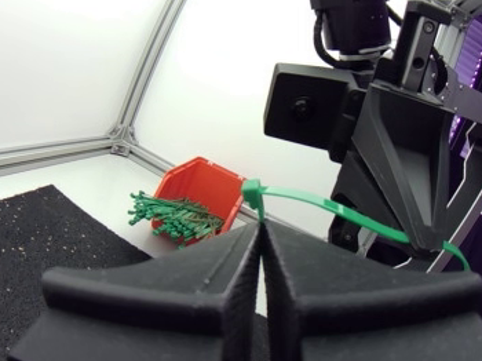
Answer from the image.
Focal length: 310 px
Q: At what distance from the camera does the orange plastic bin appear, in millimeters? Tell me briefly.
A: 709 millimeters.
